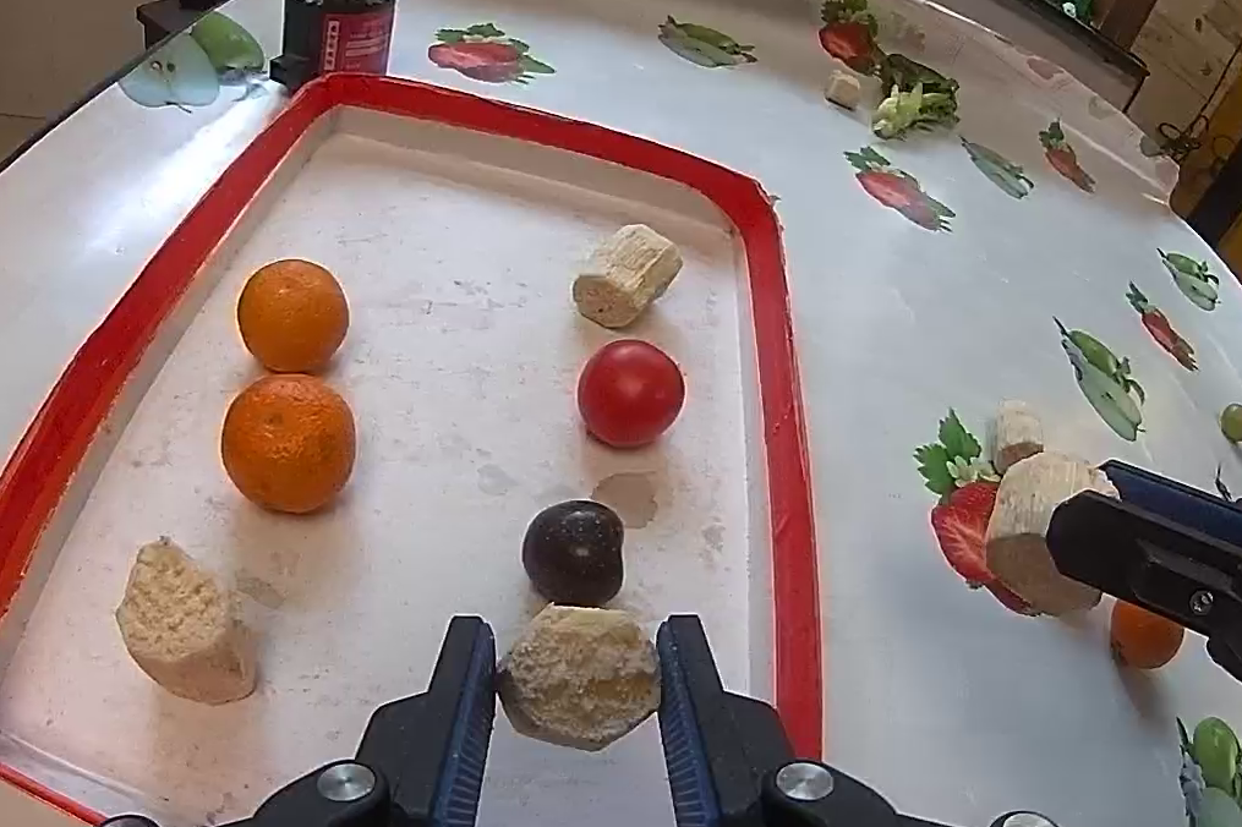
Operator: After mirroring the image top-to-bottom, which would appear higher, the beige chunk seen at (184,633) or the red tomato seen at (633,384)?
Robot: the beige chunk
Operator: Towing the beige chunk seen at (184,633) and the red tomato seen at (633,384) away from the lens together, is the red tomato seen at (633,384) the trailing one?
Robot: no
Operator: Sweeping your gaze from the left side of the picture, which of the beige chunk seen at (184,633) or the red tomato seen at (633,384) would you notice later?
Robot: the red tomato
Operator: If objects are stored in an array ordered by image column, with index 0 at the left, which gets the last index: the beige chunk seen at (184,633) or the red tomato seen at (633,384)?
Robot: the red tomato
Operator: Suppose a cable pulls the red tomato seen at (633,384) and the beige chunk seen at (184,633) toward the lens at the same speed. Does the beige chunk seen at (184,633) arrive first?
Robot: yes
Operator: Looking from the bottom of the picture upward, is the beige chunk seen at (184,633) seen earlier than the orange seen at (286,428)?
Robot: yes
